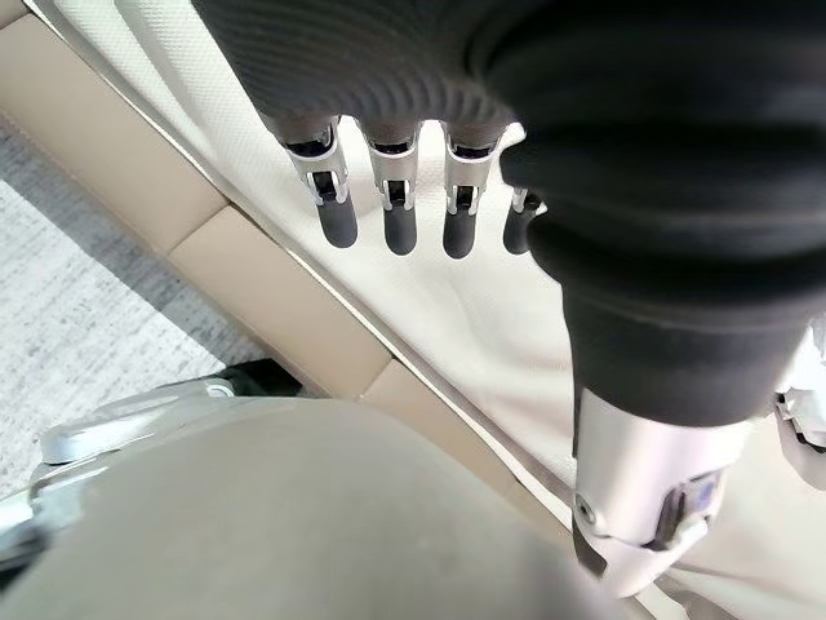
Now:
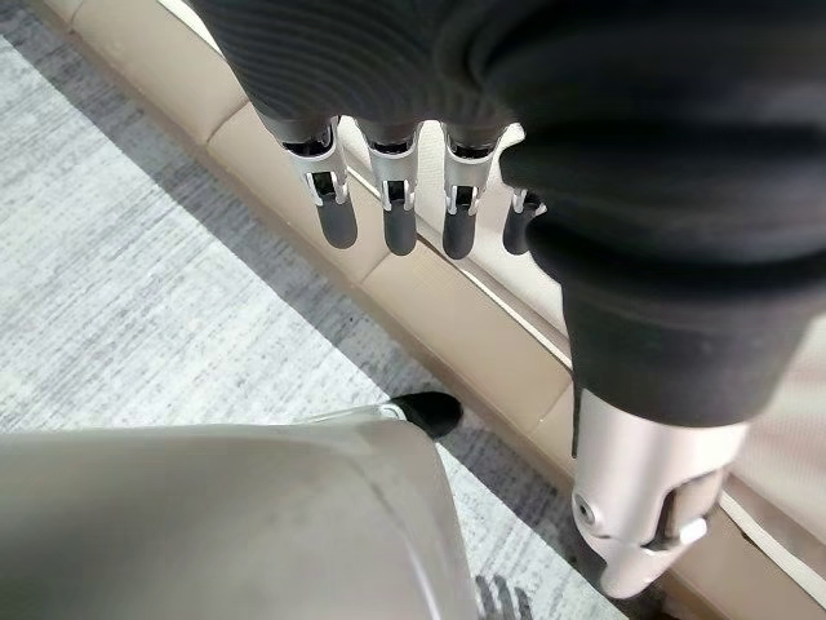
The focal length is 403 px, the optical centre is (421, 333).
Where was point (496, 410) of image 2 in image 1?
[320, 386]
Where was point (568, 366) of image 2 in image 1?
[389, 345]
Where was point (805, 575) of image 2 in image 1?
[555, 508]
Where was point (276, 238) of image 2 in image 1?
[73, 181]
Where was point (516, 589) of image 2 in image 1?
hidden
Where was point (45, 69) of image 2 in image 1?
out of view
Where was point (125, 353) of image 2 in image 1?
out of view
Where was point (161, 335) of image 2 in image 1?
out of view
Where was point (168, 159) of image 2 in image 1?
out of view
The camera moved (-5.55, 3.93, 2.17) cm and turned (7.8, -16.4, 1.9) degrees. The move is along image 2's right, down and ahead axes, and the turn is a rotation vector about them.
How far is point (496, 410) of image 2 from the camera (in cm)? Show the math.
Same point in image 1: (320, 386)
Lens distortion: small
Without the rotation = (320, 386) rotated by (-7.8, 16.4, -1.9) degrees = (439, 443)
Disparity in x = 439 - 496 = -57 px
Pixels from centre = 439 - 421 = 18 px
Depth = (focal length * move right - pixels from centre * move ahead) / disparity = (403 * (-5.55) - 18 * 2.17) / (-57) = (-2236.65 - 39.06) / (-57) = -2275.71 / (-57) = 39.9 cm
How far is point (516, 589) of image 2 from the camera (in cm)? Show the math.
Same point in image 1: hidden, so can't triangulate
Depth ~ 54.9 cm
